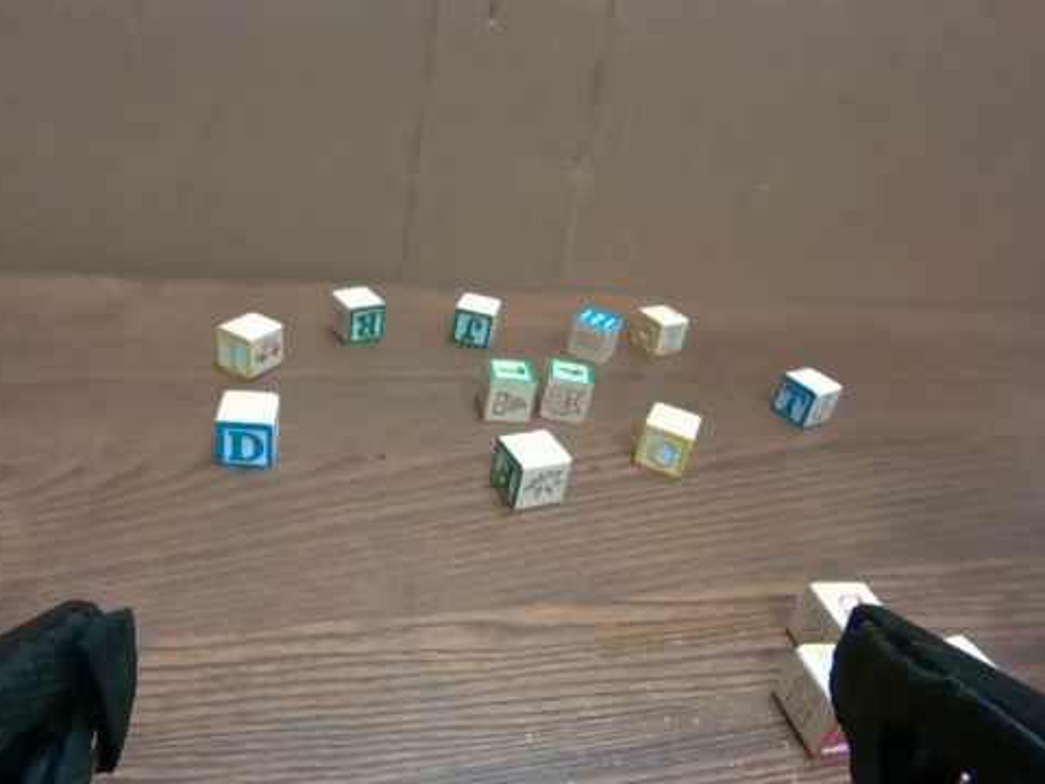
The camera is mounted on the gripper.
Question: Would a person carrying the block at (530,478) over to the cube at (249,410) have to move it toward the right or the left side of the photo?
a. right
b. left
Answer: b

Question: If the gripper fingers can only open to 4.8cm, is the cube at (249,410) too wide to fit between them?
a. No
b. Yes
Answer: a

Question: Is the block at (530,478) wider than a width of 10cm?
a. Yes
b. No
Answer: b

